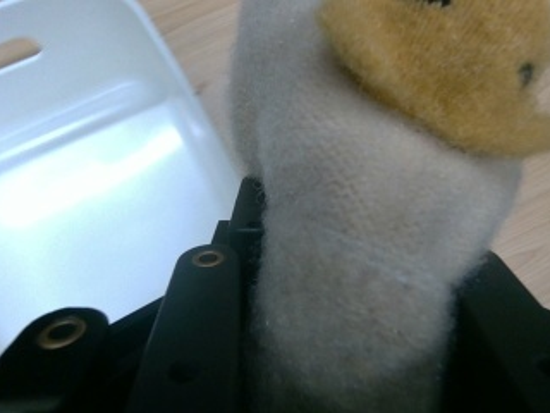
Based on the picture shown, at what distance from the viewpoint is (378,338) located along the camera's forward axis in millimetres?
63

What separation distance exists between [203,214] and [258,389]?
0.21m

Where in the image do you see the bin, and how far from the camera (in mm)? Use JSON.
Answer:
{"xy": [57, 198], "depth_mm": 268}

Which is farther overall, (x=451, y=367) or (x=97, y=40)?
(x=97, y=40)

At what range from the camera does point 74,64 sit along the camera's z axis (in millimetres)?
285

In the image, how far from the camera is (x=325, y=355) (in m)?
0.07

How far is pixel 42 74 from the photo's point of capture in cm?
28.2

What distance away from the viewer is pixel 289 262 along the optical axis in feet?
0.23

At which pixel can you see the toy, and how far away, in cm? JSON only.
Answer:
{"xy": [373, 172], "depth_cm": 6.5}

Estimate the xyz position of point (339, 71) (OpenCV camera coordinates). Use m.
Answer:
(0.012, -0.026, 0.070)

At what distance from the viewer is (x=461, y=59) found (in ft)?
0.22

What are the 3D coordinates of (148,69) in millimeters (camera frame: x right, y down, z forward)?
(-97, -106, 291)

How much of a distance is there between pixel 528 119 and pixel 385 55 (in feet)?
0.10

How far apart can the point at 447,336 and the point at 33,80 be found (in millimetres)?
322

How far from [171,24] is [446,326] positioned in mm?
309

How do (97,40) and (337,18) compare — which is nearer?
(337,18)

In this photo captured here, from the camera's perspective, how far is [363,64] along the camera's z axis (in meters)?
0.07

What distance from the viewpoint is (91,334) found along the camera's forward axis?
2.44 inches
